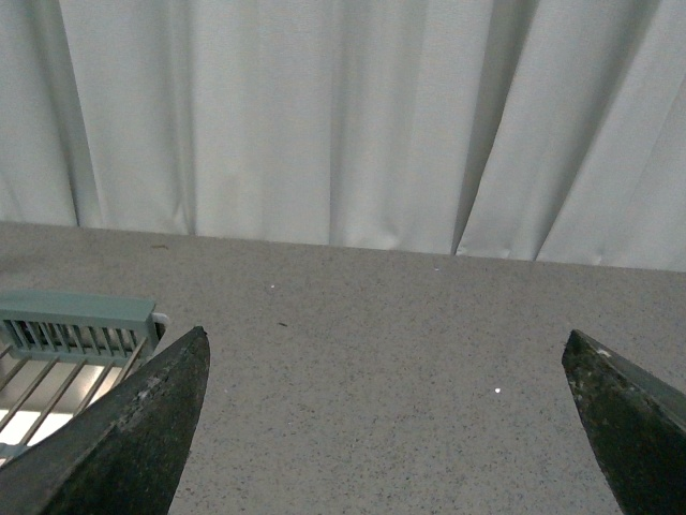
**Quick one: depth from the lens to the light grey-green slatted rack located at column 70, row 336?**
Roughly 481 millimetres from the viewpoint.

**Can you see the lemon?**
no

